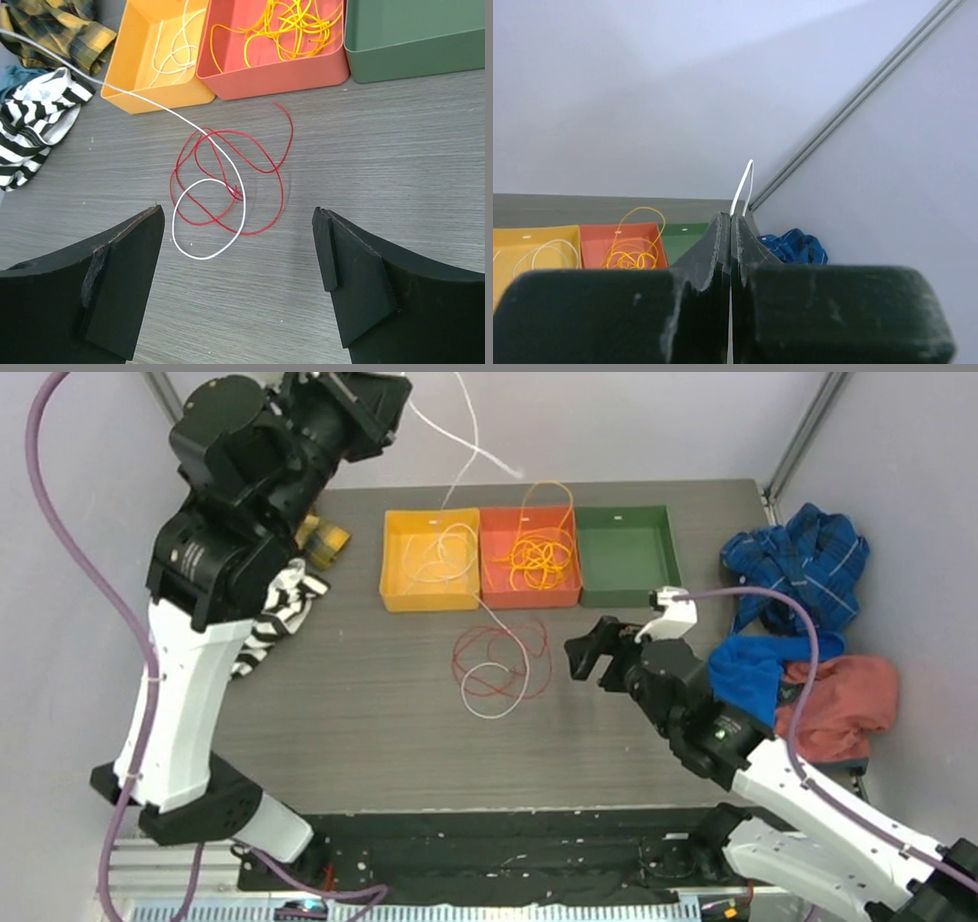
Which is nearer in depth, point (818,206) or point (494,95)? point (494,95)
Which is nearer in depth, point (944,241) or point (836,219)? point (944,241)
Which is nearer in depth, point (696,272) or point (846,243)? point (696,272)
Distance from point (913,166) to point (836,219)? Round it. ~26 cm
